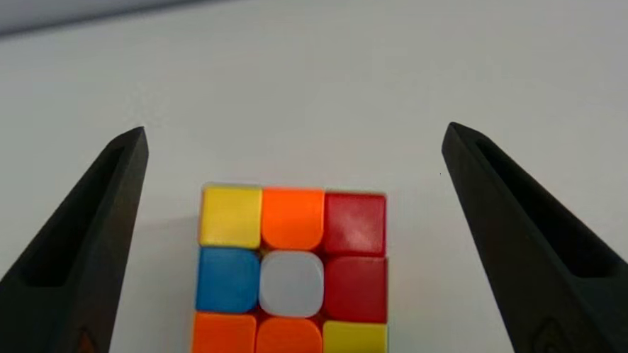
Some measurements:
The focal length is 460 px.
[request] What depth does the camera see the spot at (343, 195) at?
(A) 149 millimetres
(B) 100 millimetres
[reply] A
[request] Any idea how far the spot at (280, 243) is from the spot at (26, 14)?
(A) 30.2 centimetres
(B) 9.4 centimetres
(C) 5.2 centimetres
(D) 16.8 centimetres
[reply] D
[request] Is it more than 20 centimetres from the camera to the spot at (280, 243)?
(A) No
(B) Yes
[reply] A
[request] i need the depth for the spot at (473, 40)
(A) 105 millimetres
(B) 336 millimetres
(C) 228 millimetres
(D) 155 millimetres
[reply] C
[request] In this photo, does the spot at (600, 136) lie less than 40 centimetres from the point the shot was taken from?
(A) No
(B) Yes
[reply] B
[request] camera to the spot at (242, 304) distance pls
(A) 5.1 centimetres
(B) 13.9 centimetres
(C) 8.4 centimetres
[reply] B
